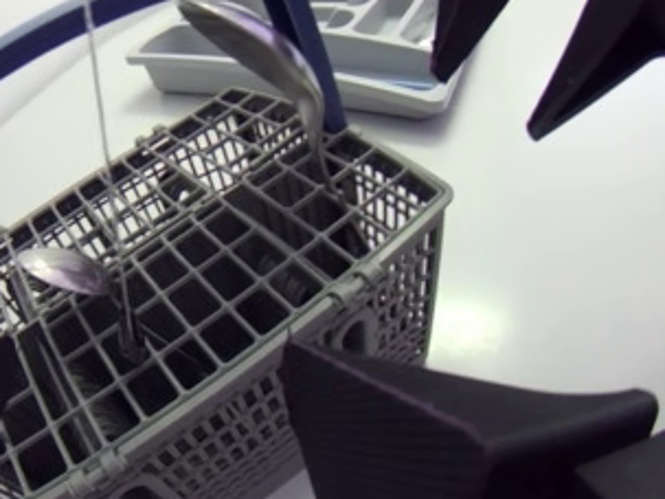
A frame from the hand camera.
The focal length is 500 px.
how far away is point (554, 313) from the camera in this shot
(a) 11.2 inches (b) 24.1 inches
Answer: a
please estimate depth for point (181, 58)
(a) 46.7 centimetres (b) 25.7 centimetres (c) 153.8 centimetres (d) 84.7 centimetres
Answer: a
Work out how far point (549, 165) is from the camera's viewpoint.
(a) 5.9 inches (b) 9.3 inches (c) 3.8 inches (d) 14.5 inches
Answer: d
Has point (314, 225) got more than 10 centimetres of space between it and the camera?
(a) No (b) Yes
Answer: b
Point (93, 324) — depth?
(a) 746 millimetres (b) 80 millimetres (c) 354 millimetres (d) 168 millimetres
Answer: d
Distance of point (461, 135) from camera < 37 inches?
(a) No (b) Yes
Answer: b
